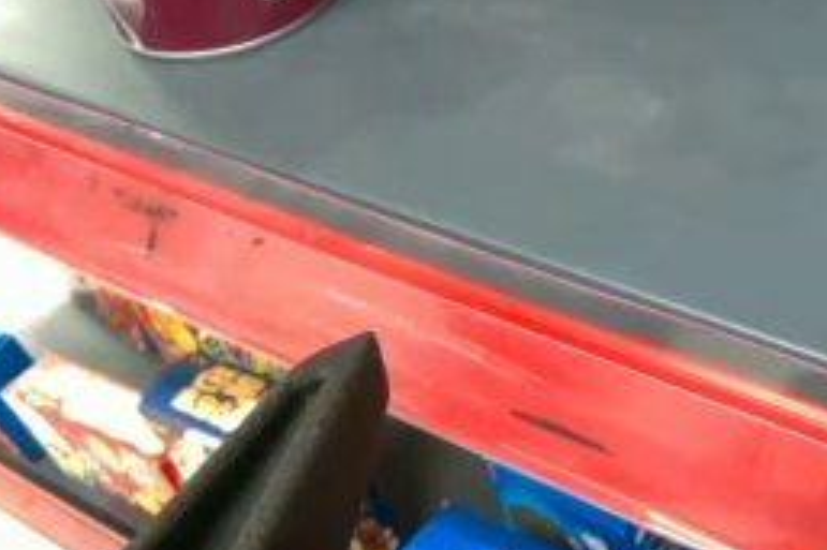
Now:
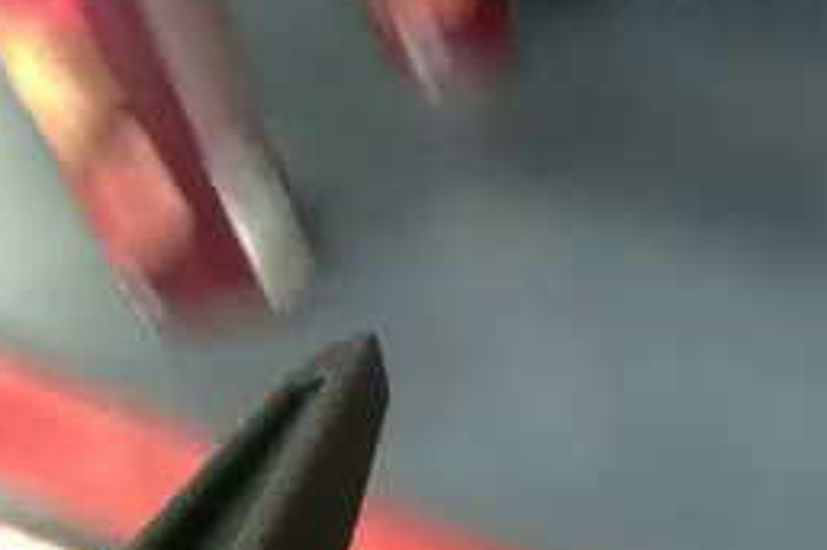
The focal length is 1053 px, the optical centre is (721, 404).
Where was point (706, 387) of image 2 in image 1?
[785, 113]
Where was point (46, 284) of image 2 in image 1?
[38, 17]
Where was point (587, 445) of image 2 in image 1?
[640, 173]
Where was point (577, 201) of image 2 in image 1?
out of view
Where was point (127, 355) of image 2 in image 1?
[120, 85]
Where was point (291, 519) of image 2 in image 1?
on the gripper
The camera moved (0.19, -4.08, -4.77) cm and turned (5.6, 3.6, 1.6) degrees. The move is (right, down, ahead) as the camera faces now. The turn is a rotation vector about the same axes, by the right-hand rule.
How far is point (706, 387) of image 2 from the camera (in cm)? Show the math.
Match in image 1: (785, 113)
Lens distortion: small
Corrected for the turn = (785, 113) rotated by (-5.6, -3.6, -1.6) degrees = (712, 221)
Disparity in y = 221 − 387 = -166 px
Pixels from centre = 221 − 404 = -183 px
Depth = (focal length × move down − pixels from centre × move ahead) / disparity = (1053 × (-4.08) − (-183) × (-4.77)) / (-166) = (-4296.24 − 872.91) / (-166) = -5169.15 / (-166) = 31.1 cm
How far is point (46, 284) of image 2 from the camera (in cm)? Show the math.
Match in image 1: (38, 17)
Lens distortion: small
Corrected for the turn = (38, 17) rotated by (-5.6, -3.6, -1.6) degrees = (-47, 136)
Disparity in y = 136 − 284 = -148 px
Pixels from centre = 136 − 404 = -268 px
Depth = (focal length × move down − pixels from centre × move ahead) / disparity = (1053 × (-4.08) − (-268) × (-4.77)) / (-148) = (-4296.24 − 1278.36) / (-148) = -5574.6 / (-148) = 37.7 cm
